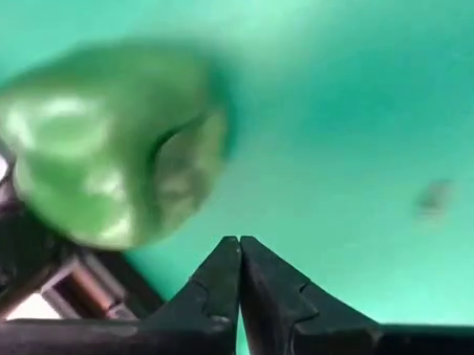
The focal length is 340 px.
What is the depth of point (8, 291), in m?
0.166
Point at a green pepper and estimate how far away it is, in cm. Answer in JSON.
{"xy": [110, 125], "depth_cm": 10.9}
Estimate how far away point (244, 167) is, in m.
0.169
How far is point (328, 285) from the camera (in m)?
0.181
